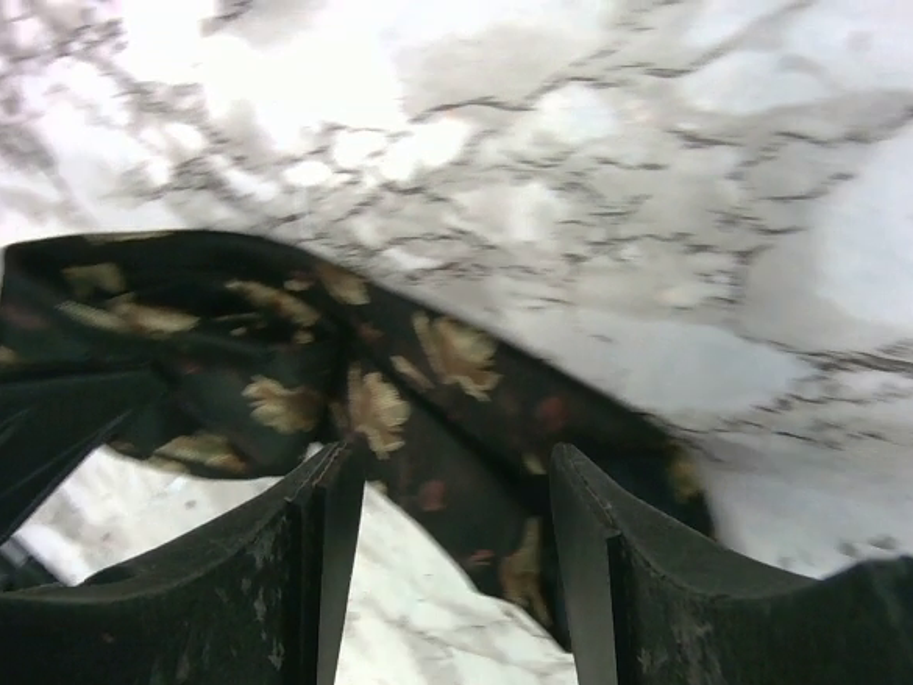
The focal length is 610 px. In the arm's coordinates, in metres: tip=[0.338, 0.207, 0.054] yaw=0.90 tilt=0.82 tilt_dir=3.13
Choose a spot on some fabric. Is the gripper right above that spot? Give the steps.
Fabric: pixel (286, 351)
Spot straight below the gripper: (517, 423)
Error right in the picture ≈ -0.069 m
Error up in the picture ≈ 0.018 m
Picture right, in the arm's axes = (cos(yaw), sin(yaw)) = (cos(0.90), sin(0.90)) = (0.622, 0.783)
Picture up, in the arm's axes = (-sin(yaw), cos(yaw)) = (-0.783, 0.622)
Move = error right * picture right + error up * picture up = -0.069 * (0.622, 0.783) + 0.018 * (-0.783, 0.622) = (-0.057, -0.043) m
Target = tip + move = (0.338, 0.207) + (-0.057, -0.043) = (0.281, 0.164) m
Distance to move = sqrt((-0.057)^2 + (-0.043)^2) = 0.071 m
Lined up (within 0.02 m)? 0.071 >= 0.02, so no
